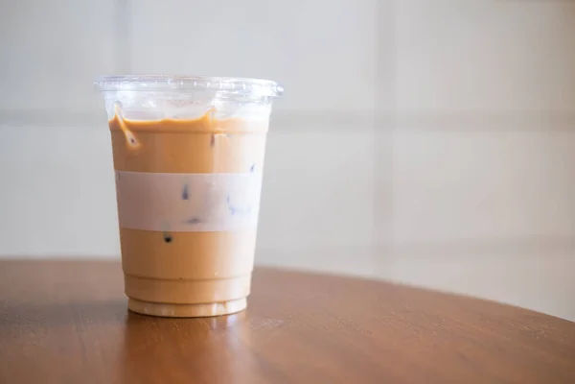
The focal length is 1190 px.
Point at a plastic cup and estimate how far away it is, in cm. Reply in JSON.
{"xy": [187, 187], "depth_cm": 62.0}
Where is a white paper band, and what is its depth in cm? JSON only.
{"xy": [187, 202], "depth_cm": 62.1}
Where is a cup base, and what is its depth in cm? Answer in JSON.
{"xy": [186, 308], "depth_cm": 62.6}
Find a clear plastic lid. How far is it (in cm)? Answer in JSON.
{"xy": [190, 84], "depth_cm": 62.0}
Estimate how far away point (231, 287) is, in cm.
63.7
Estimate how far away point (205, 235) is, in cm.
62.7
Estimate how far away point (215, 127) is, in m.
0.62
